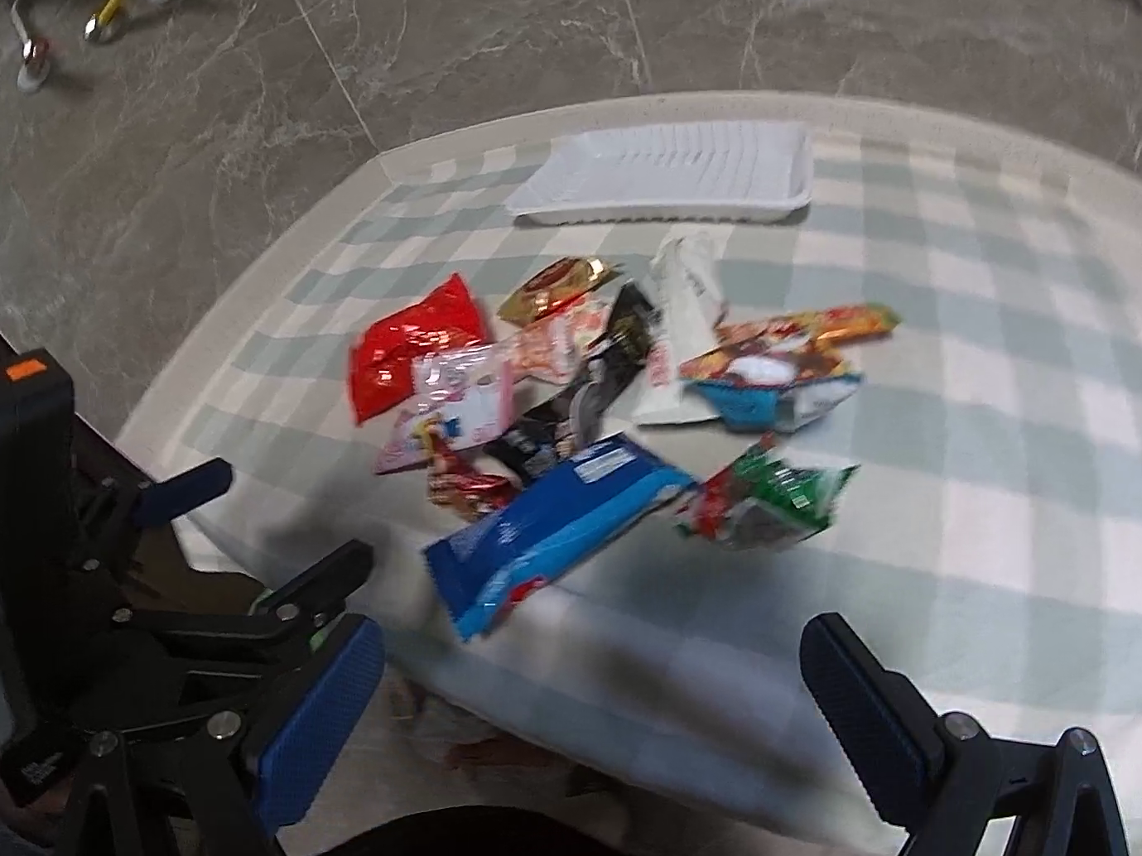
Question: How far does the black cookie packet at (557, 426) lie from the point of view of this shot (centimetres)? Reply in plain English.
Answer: The camera is separated from the black cookie packet at (557, 426) by 24.6 cm.

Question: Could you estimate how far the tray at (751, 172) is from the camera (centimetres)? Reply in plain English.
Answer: From where the picture was taken, the tray at (751, 172) is about 40.9 cm away.

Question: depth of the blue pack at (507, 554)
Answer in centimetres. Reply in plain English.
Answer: The estimated depth of the blue pack at (507, 554) from the camera is 21.3 cm.

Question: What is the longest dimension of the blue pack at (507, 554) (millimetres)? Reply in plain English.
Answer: Judging from the image, the blue pack at (507, 554) is about 118 mm long.

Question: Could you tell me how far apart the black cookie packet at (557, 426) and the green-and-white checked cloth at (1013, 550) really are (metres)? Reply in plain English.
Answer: Measured in 3D, the distance from the black cookie packet at (557, 426) to the green-and-white checked cloth at (1013, 550) is 0.237 m.

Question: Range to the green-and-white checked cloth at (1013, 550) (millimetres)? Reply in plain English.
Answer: The distance between the lens and the green-and-white checked cloth at (1013, 550) is 176 mm.

